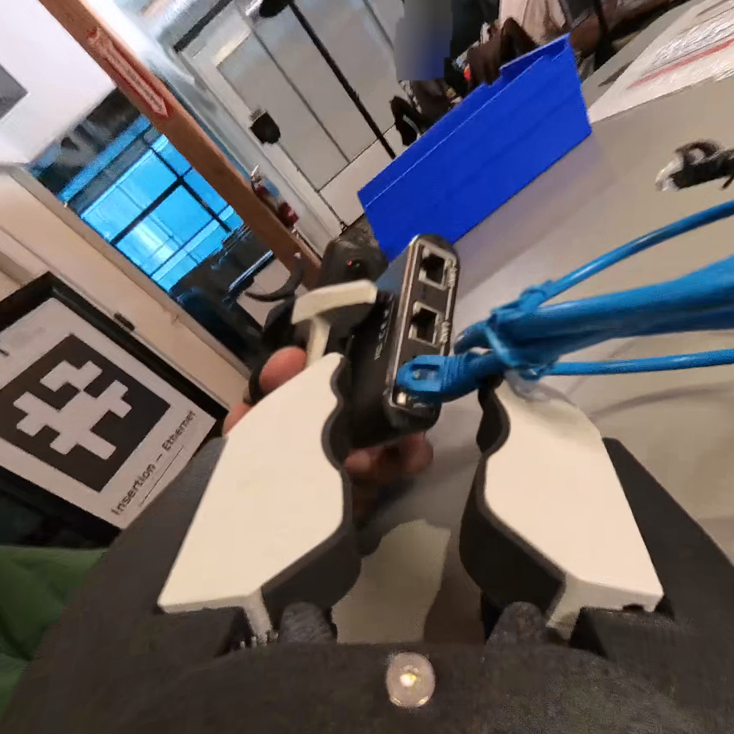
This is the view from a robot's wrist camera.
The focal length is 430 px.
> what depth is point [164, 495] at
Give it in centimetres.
The depth is 8.3 cm.
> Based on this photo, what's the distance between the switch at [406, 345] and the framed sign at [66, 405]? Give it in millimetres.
They're about 578 mm apart.
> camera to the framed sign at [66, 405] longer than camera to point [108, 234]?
No
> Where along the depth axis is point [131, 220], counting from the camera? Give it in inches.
195.6 in, roughly.
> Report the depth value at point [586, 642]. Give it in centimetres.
It's about 5.5 cm away.
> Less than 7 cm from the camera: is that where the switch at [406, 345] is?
No
